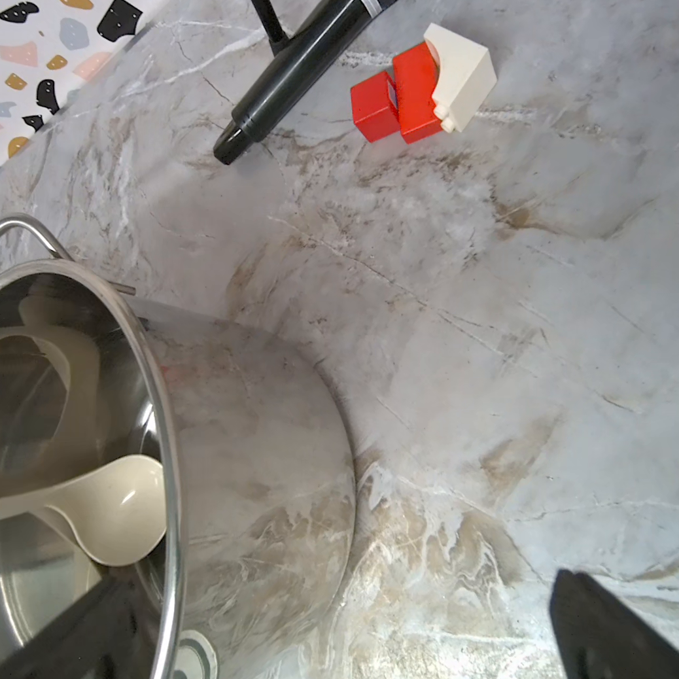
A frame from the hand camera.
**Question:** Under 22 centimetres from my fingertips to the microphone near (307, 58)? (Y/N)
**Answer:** N

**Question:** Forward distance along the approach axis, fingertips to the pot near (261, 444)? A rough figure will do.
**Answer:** around 4 inches

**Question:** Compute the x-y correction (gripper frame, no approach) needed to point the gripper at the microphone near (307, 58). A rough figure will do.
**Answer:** left by 1 inch, then up by 5 inches

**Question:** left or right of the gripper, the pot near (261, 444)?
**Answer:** left

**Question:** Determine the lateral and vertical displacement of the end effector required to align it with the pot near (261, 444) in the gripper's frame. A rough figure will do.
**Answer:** left by 2 inches, down by 2 inches

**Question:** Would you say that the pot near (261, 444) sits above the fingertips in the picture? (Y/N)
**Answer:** Y

